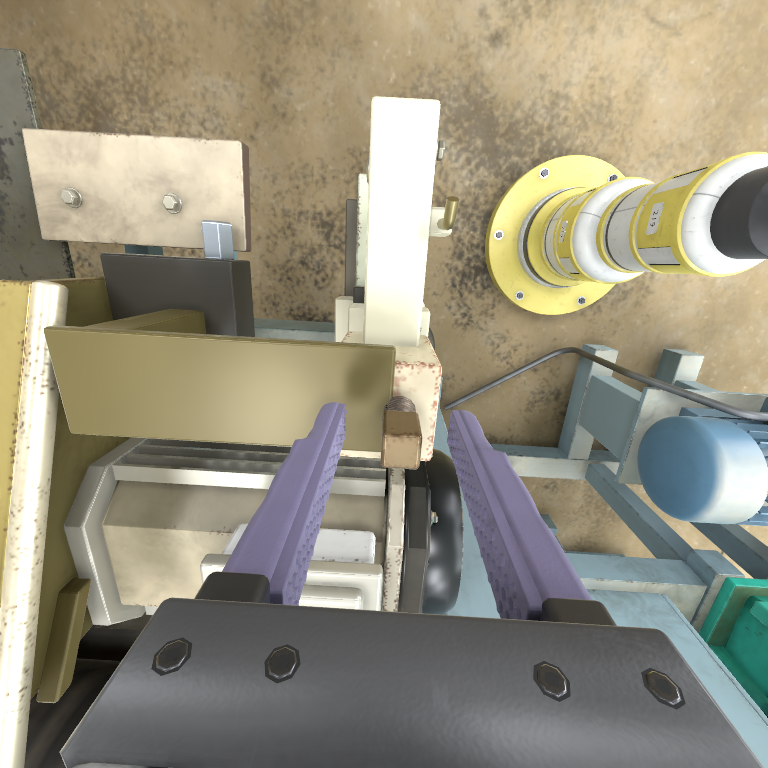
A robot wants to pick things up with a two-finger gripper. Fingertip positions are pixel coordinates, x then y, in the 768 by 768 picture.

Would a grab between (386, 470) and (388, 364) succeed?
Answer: Yes

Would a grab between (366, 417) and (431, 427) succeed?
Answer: Yes

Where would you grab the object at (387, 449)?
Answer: [[360, 419], [439, 422]]

